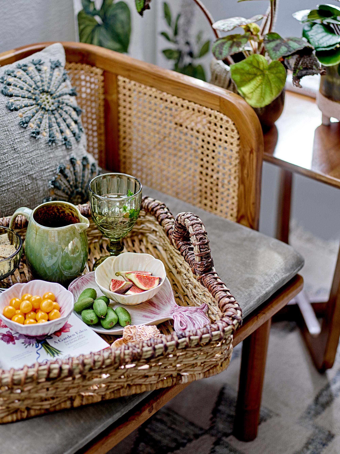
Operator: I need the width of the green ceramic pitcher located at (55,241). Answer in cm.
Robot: 15.0 cm.
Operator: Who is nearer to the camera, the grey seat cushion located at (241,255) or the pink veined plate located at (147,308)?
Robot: The pink veined plate.
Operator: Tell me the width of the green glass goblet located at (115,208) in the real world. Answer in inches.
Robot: 3.5 in.
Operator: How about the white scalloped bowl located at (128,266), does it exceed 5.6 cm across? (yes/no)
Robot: Yes.
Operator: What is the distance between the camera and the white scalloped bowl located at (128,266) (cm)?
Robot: 126.6 cm.
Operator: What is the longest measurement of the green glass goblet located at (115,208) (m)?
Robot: 0.148 m.
